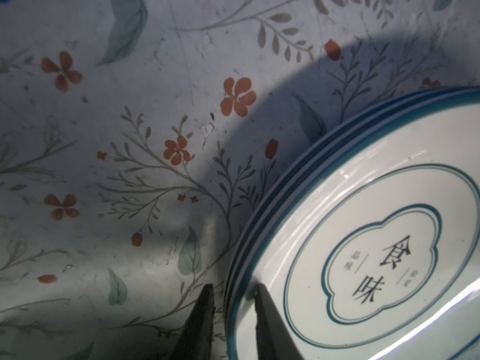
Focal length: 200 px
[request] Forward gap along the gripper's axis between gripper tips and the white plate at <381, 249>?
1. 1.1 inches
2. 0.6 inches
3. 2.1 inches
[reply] 1. 1.1 inches
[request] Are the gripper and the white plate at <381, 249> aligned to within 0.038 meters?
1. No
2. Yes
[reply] 1. No
